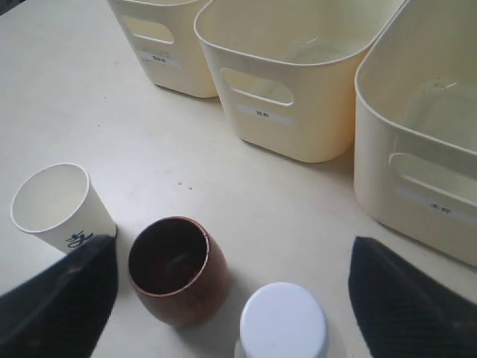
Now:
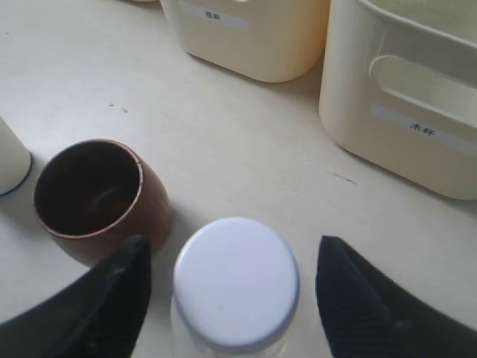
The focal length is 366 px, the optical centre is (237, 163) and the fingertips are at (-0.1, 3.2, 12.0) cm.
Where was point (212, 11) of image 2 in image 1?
[262, 111]
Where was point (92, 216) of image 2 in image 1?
[165, 279]
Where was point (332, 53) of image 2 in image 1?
[359, 149]
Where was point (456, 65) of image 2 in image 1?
[455, 162]
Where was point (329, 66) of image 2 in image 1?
[357, 156]
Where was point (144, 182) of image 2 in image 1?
[210, 251]
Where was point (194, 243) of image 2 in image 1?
[252, 303]
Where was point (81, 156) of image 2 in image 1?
[161, 231]
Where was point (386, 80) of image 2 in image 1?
[403, 169]
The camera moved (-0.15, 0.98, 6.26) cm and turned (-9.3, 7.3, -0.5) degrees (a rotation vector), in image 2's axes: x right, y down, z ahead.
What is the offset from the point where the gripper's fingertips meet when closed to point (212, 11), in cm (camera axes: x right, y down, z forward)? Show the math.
In image 1: (262, 111)
Lens distortion: small
Without the rotation = (262, 111) rotated by (9.3, -7.3, 0.5) degrees = (216, 48)
Shift in y = 48 − 11 = 37 px
Pixels from centre = 48 − 163 = -115 px
Depth = (focal length × move down − pixels from centre × move ahead) ÷ shift = (366 × 0.98 − (-115) × 6.26) ÷ 37 = (358.68 − (-719.9)) ÷ 37 = 1078.58 ÷ 37 = 29.2 cm
Right of the camera = (x − centre x) × depth ÷ focal length = (212 − 237) × 29.2 ÷ 366 = -2.0 cm
Down from the camera = (y − centre y) × depth ÷ focal length = (11 − 163) × 29.2 ÷ 366 = -12.1 cm
Offset = (right, down, depth) − fingertips = (-2.0, -12.1, 29.2) − (-0.1, 3.2, 12.0) = (-1.9, -15.3, 17.2) cm
Would closing now pinch that exact spot? no
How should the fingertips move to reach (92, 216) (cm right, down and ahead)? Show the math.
In image 1: (165, 279)
Lens distortion: small
Without the rotation = (165, 279) rotated by (9.3, -7.3, 0.5) degrees = (118, 218)
Shift in x = 118 − 92 = 26 px
Pixels from centre = 118 − 237 = -119 px
Depth = (focal length × move right − pixels from centre × move ahead) ÷ shift = (366 × (-0.15) − (-119) × 6.26) ÷ 26 = (-54.9 − (-744.94)) ÷ 26 = 690.04 ÷ 26 = 26.5 cm
Right of the camera = (x − centre x) × depth ÷ focal length = (92 − 237) × 26.5 ÷ 366 = -10.5 cm
Down from the camera = (y − centre y) × depth ÷ focal length = (216 − 163) × 26.5 ÷ 366 = 3.8 cm
Offset = (right, down, depth) − fingertips = (-10.5, 3.8, 26.5) − (-0.1, 3.2, 12.0) = (-10.4, 0.6, 14.5) cm
Would closing now pinch that exact spot? no
